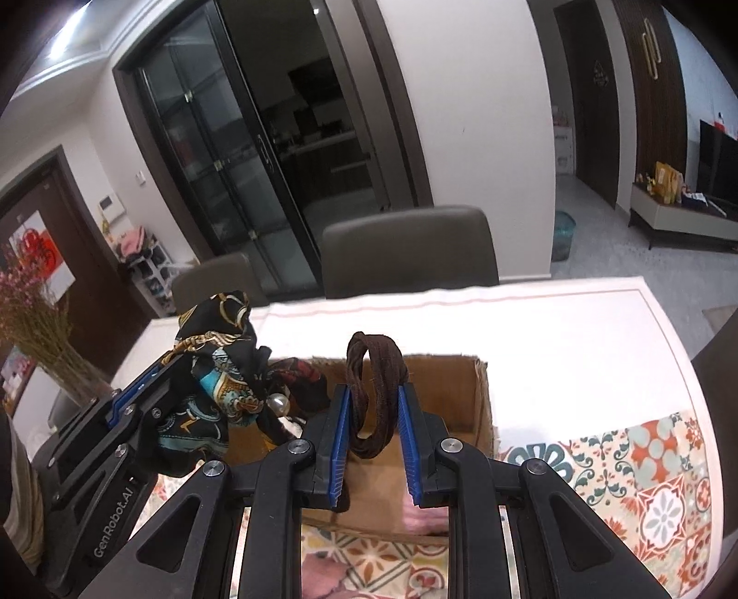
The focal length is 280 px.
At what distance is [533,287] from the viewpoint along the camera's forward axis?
452mm

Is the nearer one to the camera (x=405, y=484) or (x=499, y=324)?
(x=405, y=484)

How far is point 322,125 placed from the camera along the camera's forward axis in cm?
288.8

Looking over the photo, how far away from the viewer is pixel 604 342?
1.084 feet

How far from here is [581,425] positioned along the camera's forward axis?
0.875ft

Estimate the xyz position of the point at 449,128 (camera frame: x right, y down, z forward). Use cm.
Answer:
(30.7, -76.5, 93.4)

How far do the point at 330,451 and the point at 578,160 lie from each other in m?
3.610

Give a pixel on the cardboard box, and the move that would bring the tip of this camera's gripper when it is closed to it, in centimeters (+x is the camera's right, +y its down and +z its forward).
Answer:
[457, 392], offset (7.9, 3.5, 12.8)

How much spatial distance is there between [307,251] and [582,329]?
1519mm

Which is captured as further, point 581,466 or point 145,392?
point 581,466

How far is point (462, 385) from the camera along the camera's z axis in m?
0.248

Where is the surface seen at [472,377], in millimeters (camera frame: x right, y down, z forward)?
(87, 53, 236)

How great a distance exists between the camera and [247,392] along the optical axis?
0.391 feet

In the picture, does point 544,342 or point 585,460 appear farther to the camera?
point 544,342

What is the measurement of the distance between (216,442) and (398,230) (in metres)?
0.513

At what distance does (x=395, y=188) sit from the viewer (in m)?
1.367

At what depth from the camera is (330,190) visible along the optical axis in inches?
125.17

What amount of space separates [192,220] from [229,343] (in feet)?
6.355

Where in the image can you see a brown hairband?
(376,392)
